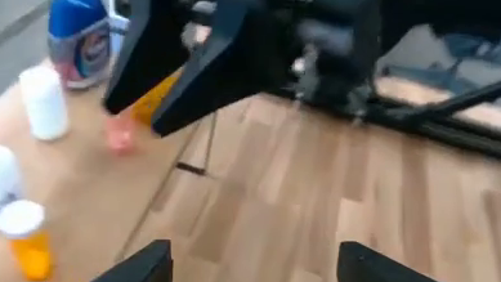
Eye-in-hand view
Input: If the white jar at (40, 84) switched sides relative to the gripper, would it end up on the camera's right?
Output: Yes
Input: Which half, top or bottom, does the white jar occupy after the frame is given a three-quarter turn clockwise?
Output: Bottom
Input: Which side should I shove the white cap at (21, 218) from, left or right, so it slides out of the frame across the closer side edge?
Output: Right
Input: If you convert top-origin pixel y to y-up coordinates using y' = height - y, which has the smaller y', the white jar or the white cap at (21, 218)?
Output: The white cap
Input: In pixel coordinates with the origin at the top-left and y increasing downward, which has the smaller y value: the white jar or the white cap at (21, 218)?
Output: The white jar
